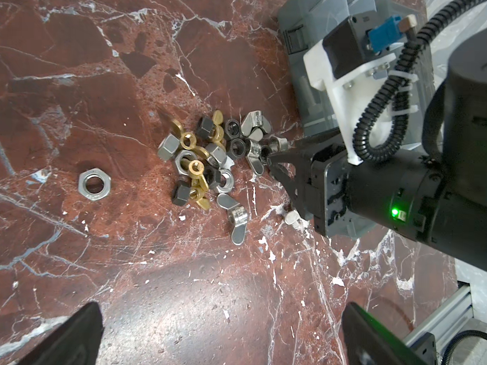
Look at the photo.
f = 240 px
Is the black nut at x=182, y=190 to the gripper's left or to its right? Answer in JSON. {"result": "left"}
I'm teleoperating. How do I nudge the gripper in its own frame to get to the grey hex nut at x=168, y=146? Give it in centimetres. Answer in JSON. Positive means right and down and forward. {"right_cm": -5.1, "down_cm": -1.7, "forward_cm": 14.5}
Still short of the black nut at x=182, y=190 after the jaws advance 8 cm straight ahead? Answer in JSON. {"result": true}
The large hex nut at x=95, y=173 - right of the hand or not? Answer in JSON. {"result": false}
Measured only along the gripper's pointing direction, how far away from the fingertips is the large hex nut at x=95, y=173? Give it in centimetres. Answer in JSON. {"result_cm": 11.8}
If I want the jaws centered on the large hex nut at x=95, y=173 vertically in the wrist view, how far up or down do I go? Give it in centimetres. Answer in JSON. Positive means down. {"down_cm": -0.5}
